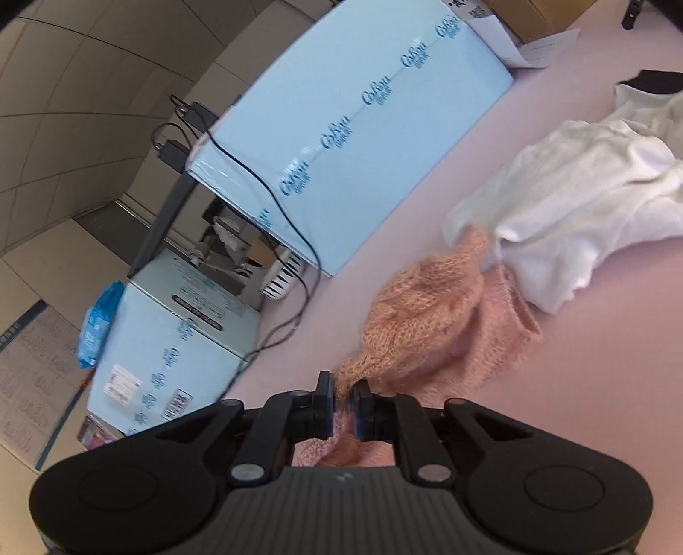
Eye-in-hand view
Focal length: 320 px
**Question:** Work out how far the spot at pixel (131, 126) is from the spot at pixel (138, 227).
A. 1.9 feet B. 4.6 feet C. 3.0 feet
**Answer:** B

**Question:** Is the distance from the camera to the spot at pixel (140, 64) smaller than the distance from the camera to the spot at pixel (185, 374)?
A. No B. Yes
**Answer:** A

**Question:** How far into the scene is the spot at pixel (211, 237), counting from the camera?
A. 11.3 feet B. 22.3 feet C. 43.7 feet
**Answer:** A

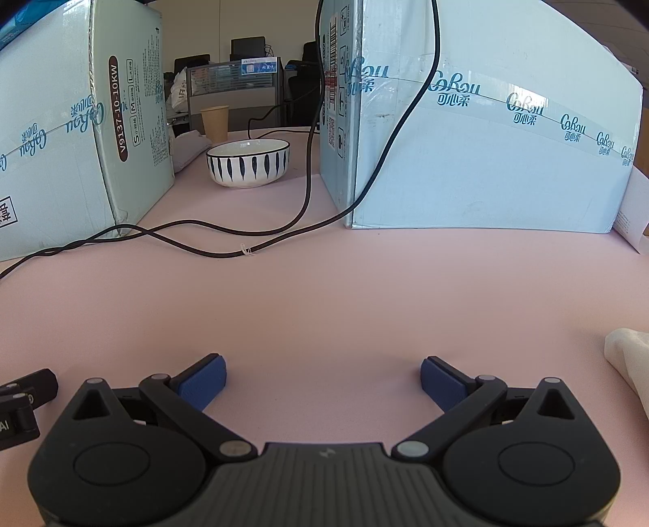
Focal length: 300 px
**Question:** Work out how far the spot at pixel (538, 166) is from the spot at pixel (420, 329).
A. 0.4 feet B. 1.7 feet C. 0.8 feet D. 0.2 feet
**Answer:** C

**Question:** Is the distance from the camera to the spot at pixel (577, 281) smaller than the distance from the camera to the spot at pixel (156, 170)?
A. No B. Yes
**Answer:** B

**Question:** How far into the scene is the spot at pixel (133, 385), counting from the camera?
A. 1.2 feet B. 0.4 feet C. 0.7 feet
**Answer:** B

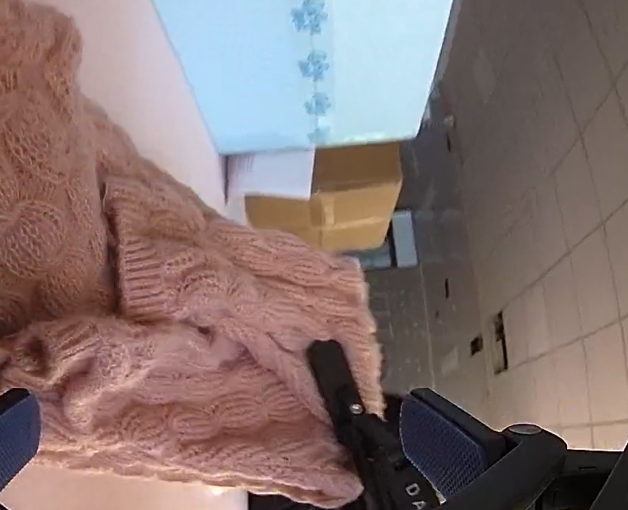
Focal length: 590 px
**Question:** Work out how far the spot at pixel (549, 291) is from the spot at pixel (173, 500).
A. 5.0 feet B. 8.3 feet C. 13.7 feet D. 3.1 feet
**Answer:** C

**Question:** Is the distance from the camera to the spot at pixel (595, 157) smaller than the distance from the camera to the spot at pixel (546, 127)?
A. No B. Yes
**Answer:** B

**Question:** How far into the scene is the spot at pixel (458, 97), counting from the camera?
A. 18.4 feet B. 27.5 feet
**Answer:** A

